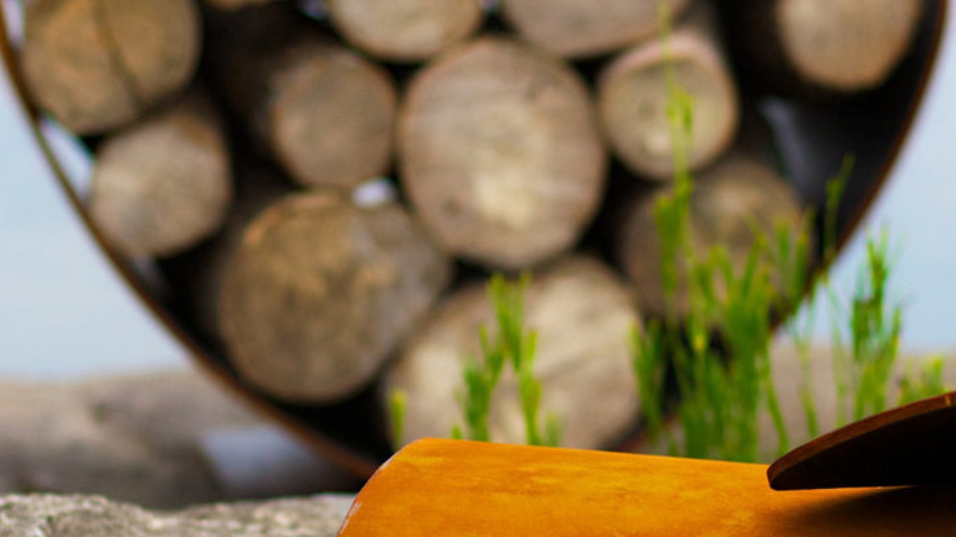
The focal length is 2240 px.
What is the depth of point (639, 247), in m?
1.563
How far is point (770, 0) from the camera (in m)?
1.559
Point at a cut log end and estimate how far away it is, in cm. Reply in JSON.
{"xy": [560, 362], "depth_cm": 154.4}
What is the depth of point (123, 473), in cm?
168.6
